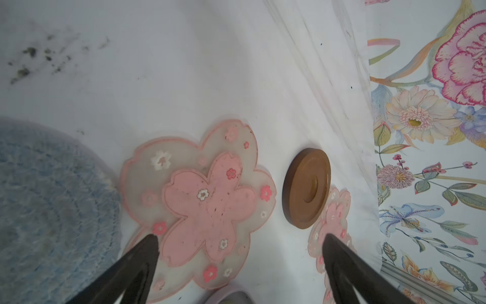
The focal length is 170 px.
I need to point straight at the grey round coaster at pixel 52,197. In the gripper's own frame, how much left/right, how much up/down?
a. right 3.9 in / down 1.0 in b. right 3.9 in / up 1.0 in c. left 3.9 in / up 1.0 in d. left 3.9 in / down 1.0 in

c.

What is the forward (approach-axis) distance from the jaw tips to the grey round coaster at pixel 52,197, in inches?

0.4 in

